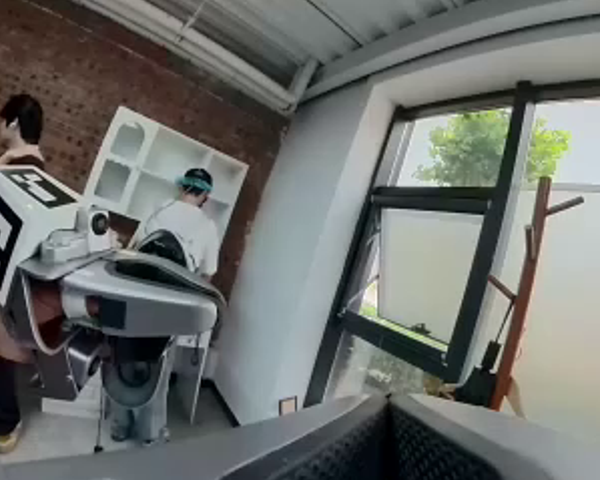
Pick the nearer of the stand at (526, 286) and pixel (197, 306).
Pixel (197, 306), by the look of it.
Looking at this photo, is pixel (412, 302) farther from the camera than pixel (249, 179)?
No.
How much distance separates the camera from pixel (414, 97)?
It's roughly 6.1 ft from the lens.
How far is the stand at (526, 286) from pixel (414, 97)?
Straight line: 5.7 ft.
